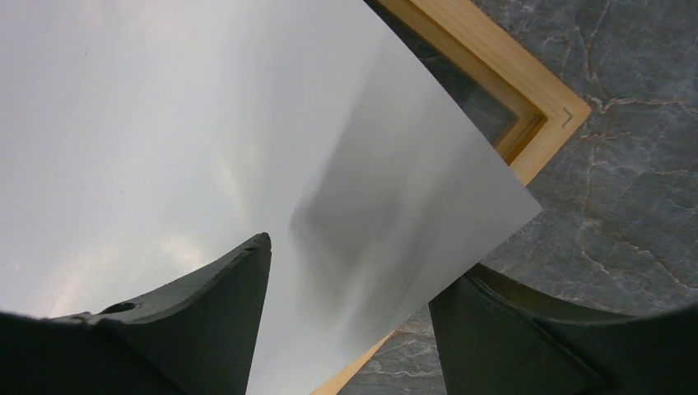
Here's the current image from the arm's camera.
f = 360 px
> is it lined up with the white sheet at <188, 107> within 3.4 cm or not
no
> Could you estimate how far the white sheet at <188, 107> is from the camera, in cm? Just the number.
17.7
